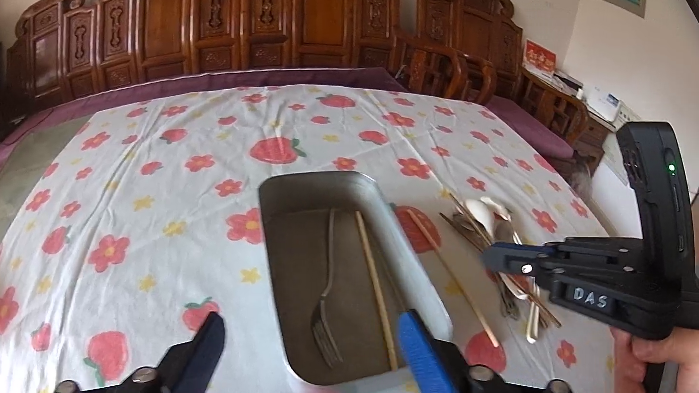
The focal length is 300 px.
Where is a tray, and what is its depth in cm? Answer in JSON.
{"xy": [287, 291], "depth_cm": 26.7}
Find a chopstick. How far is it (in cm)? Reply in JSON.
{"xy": [375, 288], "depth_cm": 27.4}
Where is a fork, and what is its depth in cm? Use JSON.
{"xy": [325, 296], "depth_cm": 26.6}
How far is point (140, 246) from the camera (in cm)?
28.8
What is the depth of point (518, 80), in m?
1.201
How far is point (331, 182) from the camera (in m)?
0.312
